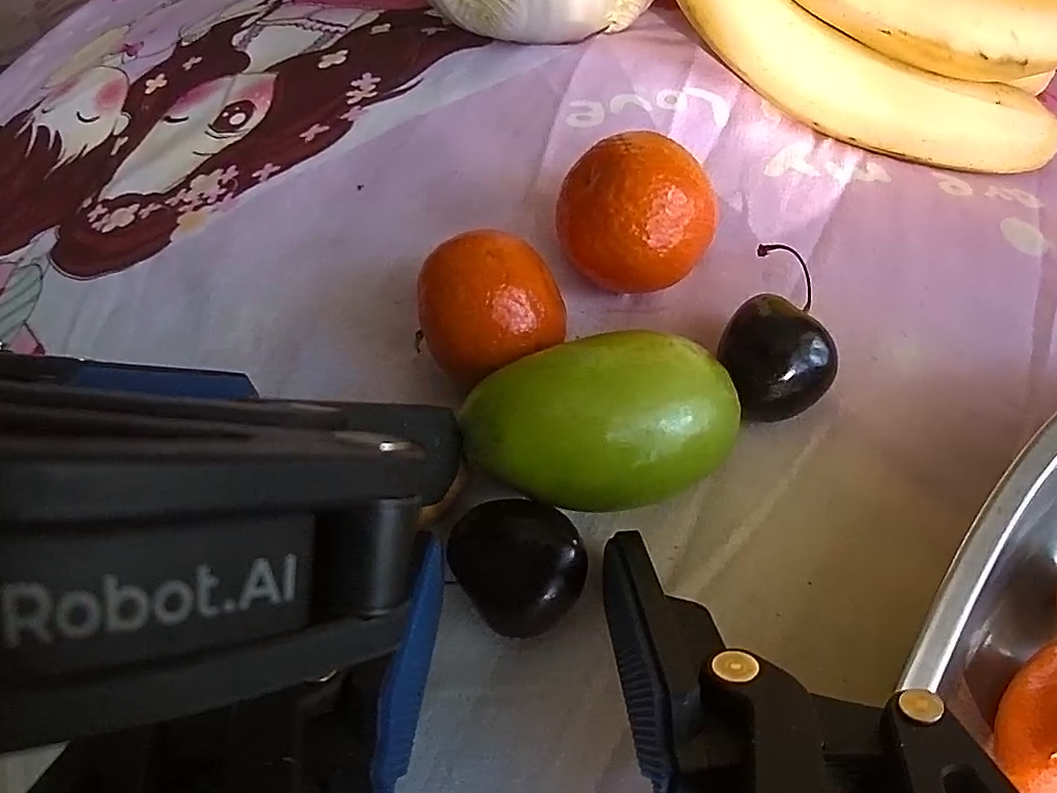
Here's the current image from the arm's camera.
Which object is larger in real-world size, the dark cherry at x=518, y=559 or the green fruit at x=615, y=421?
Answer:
The green fruit.
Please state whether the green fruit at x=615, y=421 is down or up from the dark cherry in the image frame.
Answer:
Up.
